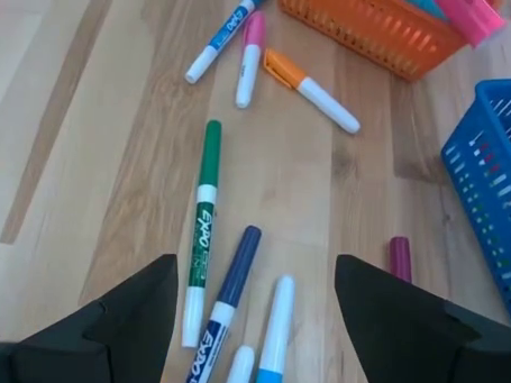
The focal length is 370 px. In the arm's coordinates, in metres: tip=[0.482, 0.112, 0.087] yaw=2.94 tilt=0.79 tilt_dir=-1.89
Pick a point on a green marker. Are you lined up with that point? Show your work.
Green marker: at (212, 142)
Where the gripper would land if lowered straight down: (224, 310)
Offset right in the image ≈ -0.008 m
Offset up in the image ≈ 0.101 m
Image right, in the arm's axes = (cos(yaw), sin(yaw)) = (cos(2.94), sin(2.94)) = (-0.980, 0.200)
Image up, in the arm's axes = (-sin(yaw), cos(yaw)) = (-0.200, -0.980)
Move = offset right × image right + offset up × image up = -0.008 × (-0.980, 0.200) + 0.101 × (-0.200, -0.980) = (-0.012, -0.101) m
New position = tip + move = (0.482, 0.112) + (-0.012, -0.101) = (0.470, 0.011) m
Length of the move = √((-0.012)² + (-0.101)²) = 0.102 m
Lined up (within 0.02 m)? 0.102 ≥ 0.02, so no
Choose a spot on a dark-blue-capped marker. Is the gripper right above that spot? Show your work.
Dark-blue-capped marker: at (233, 288)
Where the gripper would land if lowered straight down: (224, 310)
Offset right in the image ≈ 0.004 m
Offset up in the image ≈ 0.012 m
Image right, in the arm's axes = (cos(yaw), sin(yaw)) = (cos(2.94), sin(2.94)) = (-0.980, 0.200)
Image up, in the arm's axes = (-sin(yaw), cos(yaw)) = (-0.200, -0.980)
Move = offset right × image right + offset up × image up = 0.004 × (-0.980, 0.200) + 0.012 × (-0.200, -0.980) = (-0.006, -0.011) m
New position = tip + move = (0.482, 0.112) + (-0.006, -0.011) = (0.476, 0.101) m
Length of the move = √((-0.006)² + (-0.011)²) = 0.013 m
Lined up (within 0.02 m)? 0.013 < 0.02, so yes
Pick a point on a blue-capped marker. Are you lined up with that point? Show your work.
Blue-capped marker: at (237, 23)
Where the gripper would land if lowered straight down: (224, 310)
Offset right in the image ≈ 0.009 m
Offset up in the image ≈ 0.208 m
Image right, in the arm's axes = (cos(yaw), sin(yaw)) = (cos(2.94), sin(2.94)) = (-0.980, 0.200)
Image up, in the arm's axes = (-sin(yaw), cos(yaw)) = (-0.200, -0.980)
Move = offset right × image right + offset up × image up = 0.009 × (-0.980, 0.200) + 0.208 × (-0.200, -0.980) = (-0.050, -0.202) m
New position = tip + move = (0.482, 0.112) + (-0.050, -0.202) = (0.432, -0.090) m
Length of the move = √((-0.050)² + (-0.202)²) = 0.208 m
Lined up (within 0.02 m)? 0.208 ≥ 0.02, so no
